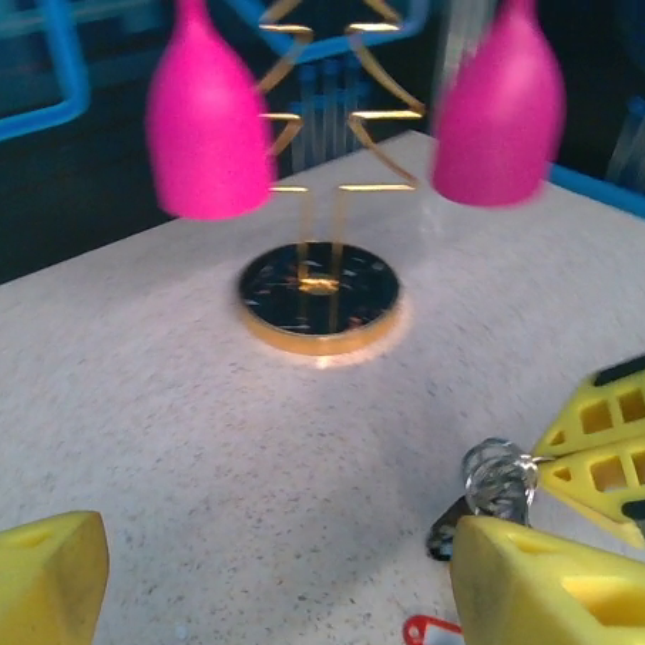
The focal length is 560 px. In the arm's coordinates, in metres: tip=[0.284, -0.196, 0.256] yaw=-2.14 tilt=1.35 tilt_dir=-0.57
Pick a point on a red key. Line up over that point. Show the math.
Red key: pixel (434, 637)
Spot straight below the gripper: below the picture
Gap right in the picture ≈ 0.081 m
Gap up in the picture ≈ 0.081 m
Picture right, in the arm's axes = (cos(yaw), sin(yaw)) = (cos(-2.14), sin(-2.14)) = (-0.539, -0.842)
Picture up, in the arm's axes = (-sin(yaw), cos(yaw)) = (0.842, -0.539)
Move = gap right × picture right + gap up × picture up = 0.081 × (-0.539, -0.842) + 0.081 × (0.842, -0.539) = (0.025, -0.112) m
Target = tip + move = (0.284, -0.196) + (0.025, -0.112) = (0.309, -0.308) m
Length of the move = √(0.025² + (-0.112)²) = 0.115 m
Already lined up (within 0.02 m)? 0.115 ≥ 0.02, so no
